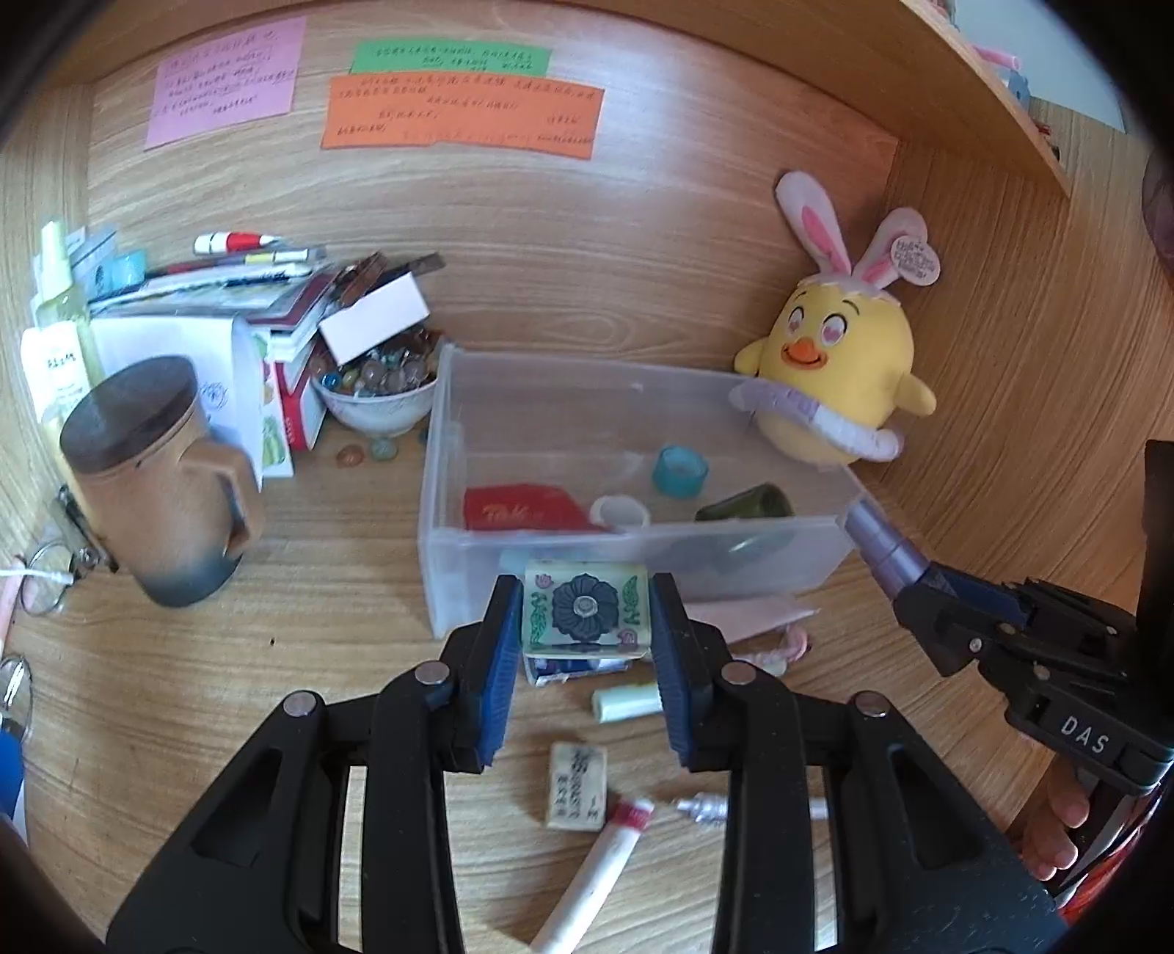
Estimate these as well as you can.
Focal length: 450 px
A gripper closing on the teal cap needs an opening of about 3.9 cm.
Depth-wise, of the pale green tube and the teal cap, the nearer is the pale green tube.
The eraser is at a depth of 15.5 cm.
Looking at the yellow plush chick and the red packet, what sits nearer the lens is the red packet.
